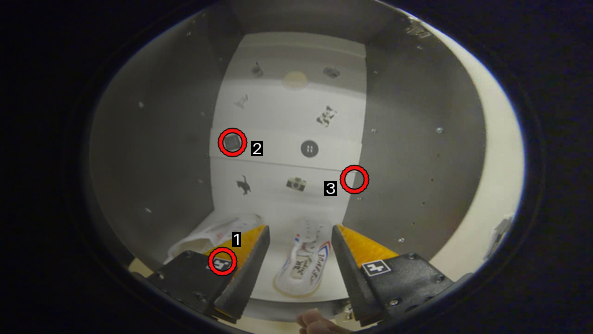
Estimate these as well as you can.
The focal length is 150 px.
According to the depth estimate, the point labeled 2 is 30.7 cm from the camera.
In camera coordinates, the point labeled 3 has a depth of 34.0 cm.
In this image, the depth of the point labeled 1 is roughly 7.3 cm.
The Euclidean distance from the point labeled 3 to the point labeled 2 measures 29.5 cm.
